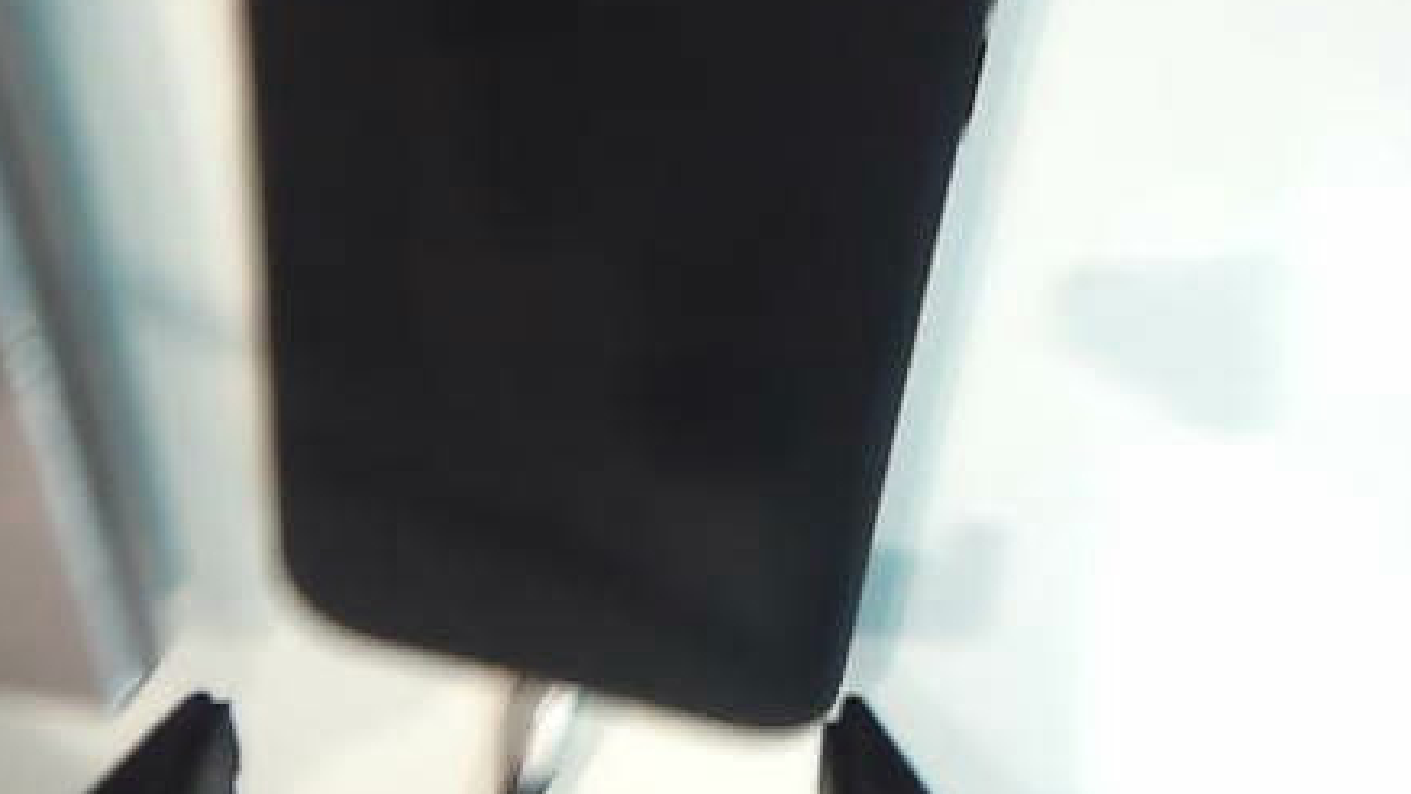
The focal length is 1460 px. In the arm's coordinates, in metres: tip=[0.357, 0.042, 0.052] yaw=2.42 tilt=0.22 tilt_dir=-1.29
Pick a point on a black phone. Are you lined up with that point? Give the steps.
Black phone: pixel (621, 62)
Where the gripper would land: (730, 250)
Gap right in the image: about -0.011 m
Gap up in the image: about 0.022 m
Image right, in the arm's axes = (cos(yaw), sin(yaw)) = (cos(2.42), sin(2.42)) = (-0.751, 0.661)
Image up, in the arm's axes = (-sin(yaw), cos(yaw)) = (-0.661, -0.751)
Move = gap right * image right + gap up * image up = -0.011 * (-0.751, 0.661) + 0.022 * (-0.661, -0.751) = (-0.006, -0.024) m
Goal = tip + move = (0.357, 0.042) + (-0.006, -0.024) = (0.351, 0.018) m
Length of the move = sqrt((-0.006)^2 + (-0.024)^2) = 0.025 m
Lined up (within 0.02 m)? 0.025 >= 0.02, so no
